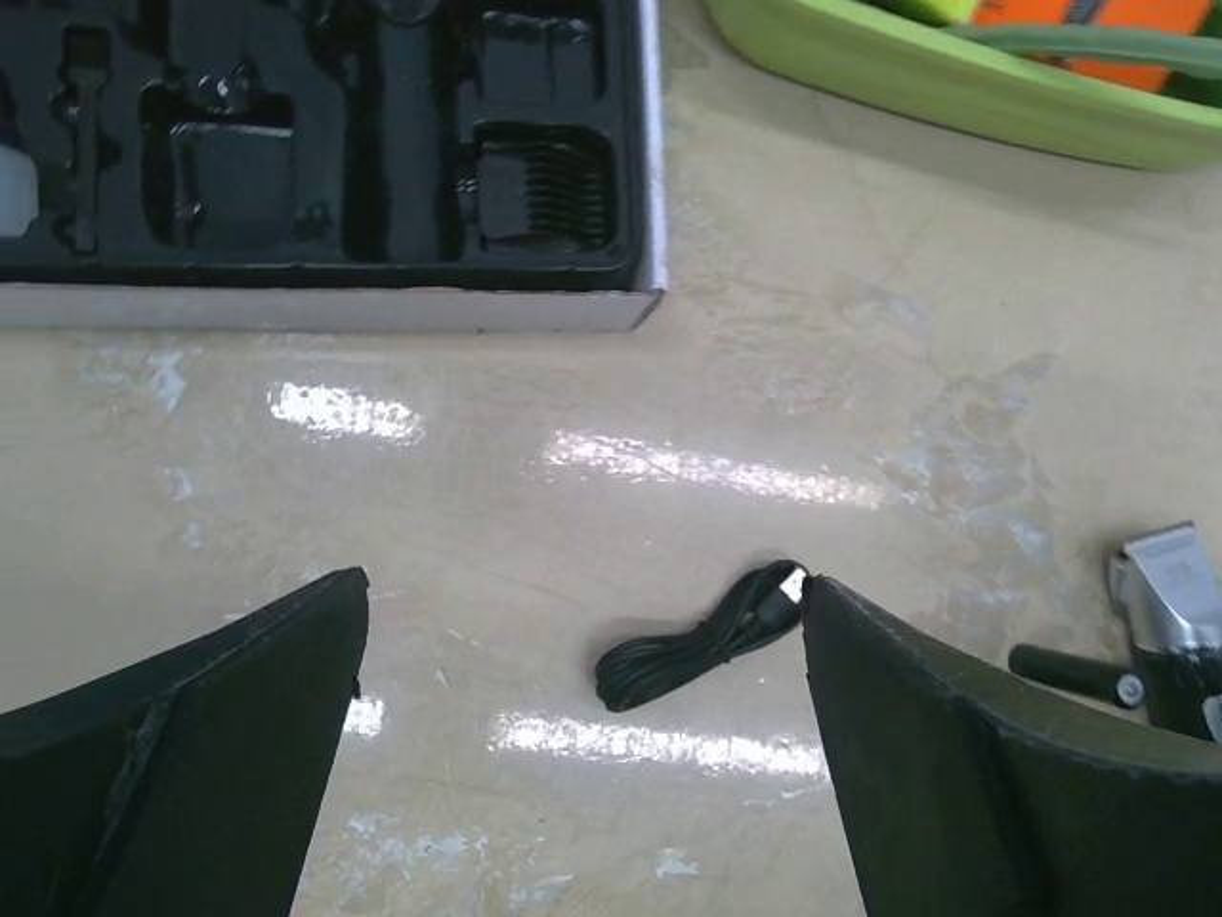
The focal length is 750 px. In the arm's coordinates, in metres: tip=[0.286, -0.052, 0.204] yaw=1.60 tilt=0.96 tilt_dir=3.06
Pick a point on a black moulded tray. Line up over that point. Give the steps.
Black moulded tray: pixel (214, 142)
Spot straight below the gripper: (528, 564)
Gap right in the image ≈ -0.125 m
Gap up in the image ≈ 0.161 m
Image right, in the arm's axes = (cos(yaw), sin(yaw)) = (cos(1.60), sin(1.60)) = (-0.029, 1.000)
Image up, in the arm's axes = (-sin(yaw), cos(yaw)) = (-1.000, -0.029)
Move = gap right × image right + gap up × image up = -0.125 × (-0.029, 1.000) + 0.161 × (-1.000, -0.029) = (-0.157, -0.130) m
Target = tip + move = (0.286, -0.052) + (-0.157, -0.130) = (0.129, -0.182) m
Length of the move = √((-0.157)² + (-0.130)²) = 0.204 m
Lined up to begin with (within 0.02 m)? 0.204 ≥ 0.02, so no
